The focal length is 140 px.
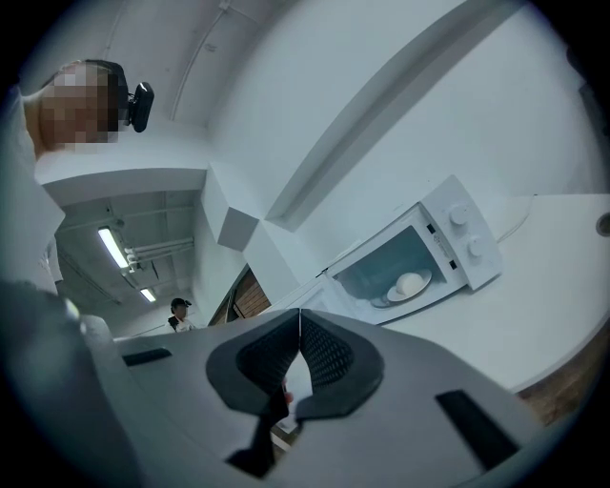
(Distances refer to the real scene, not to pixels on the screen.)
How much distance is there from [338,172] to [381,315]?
2.180 feet

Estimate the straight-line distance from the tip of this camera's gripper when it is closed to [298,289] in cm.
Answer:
27.7

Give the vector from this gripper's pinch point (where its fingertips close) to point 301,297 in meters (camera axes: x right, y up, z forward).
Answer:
(0.003, -0.099, 0.259)

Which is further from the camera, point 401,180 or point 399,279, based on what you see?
point 401,180

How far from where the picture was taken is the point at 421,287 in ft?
1.025

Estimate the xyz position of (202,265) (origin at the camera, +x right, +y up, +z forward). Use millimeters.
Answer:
(-1856, -453, 2311)

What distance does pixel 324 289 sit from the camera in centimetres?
42.1

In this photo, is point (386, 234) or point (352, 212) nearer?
point (386, 234)

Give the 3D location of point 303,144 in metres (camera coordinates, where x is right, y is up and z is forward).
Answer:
(0.002, 0.461, 0.608)

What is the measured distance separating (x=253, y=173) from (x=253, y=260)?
61.6 centimetres

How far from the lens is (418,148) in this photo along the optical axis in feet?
1.463

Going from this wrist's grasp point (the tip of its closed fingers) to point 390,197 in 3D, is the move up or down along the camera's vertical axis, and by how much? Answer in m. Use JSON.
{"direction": "up", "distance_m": 0.248}

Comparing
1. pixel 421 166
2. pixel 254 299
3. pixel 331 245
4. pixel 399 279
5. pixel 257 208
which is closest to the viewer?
pixel 399 279

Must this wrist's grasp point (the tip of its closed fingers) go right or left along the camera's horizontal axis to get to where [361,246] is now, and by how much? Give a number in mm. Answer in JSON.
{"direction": "right", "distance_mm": 165}

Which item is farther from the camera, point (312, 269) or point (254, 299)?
point (254, 299)

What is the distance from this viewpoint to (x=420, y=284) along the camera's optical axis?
1.068 ft

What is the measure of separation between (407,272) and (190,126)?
2384 millimetres

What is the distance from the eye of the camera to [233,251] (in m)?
1.342

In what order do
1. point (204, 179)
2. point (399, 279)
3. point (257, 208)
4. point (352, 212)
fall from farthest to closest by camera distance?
point (204, 179) → point (257, 208) → point (352, 212) → point (399, 279)

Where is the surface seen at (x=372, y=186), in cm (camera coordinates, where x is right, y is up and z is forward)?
(32.4, 25.7, 61.1)

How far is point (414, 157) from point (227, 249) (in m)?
1.655

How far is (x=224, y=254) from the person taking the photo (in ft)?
4.931

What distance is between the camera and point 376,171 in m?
0.584

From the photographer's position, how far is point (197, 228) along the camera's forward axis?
2.087 metres

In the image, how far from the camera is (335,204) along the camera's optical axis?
748mm

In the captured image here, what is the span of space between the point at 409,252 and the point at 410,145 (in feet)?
1.510

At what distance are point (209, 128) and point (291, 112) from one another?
4.490ft
